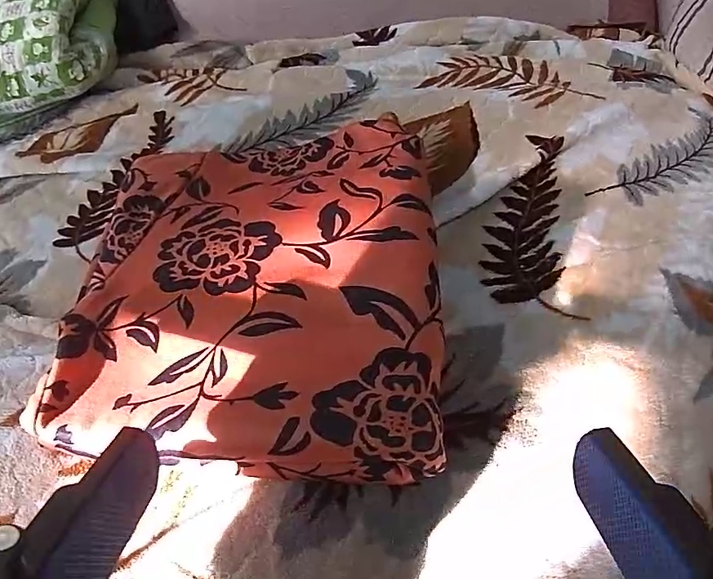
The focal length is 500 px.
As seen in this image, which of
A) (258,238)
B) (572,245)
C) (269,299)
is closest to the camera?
(269,299)

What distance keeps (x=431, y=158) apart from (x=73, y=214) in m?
0.343

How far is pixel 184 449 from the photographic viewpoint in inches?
8.84

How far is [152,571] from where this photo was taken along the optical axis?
214mm

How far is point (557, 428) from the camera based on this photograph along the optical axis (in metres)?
0.253

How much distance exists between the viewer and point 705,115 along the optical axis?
0.467 meters

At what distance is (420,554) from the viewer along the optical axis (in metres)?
0.218

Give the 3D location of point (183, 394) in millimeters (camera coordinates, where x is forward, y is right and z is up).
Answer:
(246, -90, -54)

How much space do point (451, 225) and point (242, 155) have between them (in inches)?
7.07

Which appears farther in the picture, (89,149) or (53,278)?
(89,149)

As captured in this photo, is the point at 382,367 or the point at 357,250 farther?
the point at 357,250

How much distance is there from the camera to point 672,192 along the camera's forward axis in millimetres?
378

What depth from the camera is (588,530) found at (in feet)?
0.699

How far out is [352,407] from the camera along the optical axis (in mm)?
225

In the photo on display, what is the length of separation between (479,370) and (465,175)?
19.5 centimetres

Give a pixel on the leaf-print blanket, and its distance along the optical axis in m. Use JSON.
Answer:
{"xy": [639, 295], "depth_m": 0.306}

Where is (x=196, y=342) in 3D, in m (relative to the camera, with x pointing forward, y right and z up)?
(0.265, -0.088, -0.029)

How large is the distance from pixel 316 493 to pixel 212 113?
0.416m
